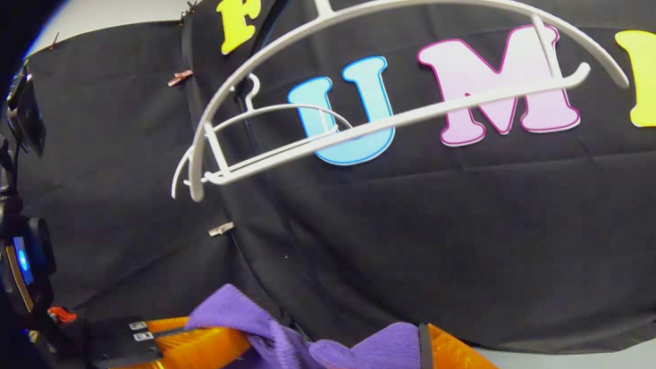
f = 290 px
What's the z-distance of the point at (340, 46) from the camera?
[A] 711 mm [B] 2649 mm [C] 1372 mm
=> A
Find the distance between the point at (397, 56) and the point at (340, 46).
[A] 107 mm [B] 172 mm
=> B
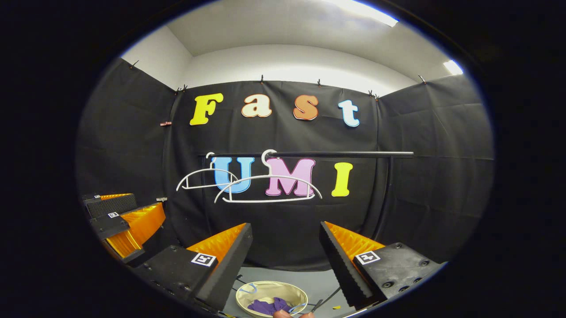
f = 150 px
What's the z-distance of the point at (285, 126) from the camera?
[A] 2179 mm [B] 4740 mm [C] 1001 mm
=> C
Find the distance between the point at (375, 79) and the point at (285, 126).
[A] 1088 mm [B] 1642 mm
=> B
